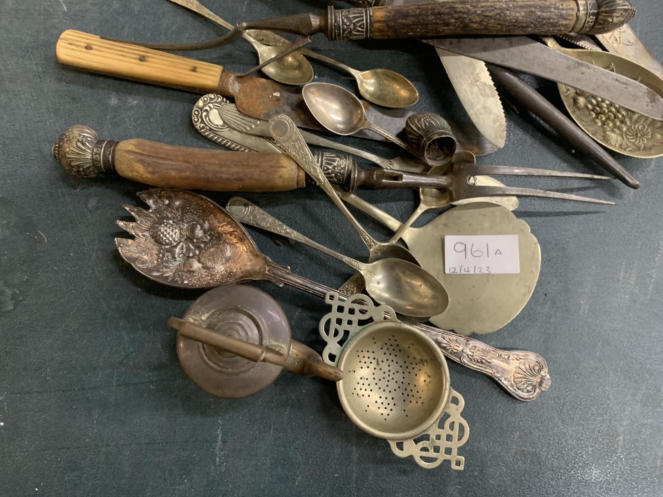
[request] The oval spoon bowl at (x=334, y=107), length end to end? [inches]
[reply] 1.5 inches or so.
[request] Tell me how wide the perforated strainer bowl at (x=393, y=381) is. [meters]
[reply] I'd estimate 0.061 meters.
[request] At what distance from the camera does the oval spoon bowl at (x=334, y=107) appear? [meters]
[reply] It's 0.272 meters away.
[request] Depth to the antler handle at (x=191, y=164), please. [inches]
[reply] Estimated at 9.7 inches.
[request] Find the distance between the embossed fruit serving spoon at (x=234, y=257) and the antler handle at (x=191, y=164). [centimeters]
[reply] Around 5.3 centimeters.
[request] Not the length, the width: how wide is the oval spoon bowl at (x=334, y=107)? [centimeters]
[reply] 2.3 centimeters or so.
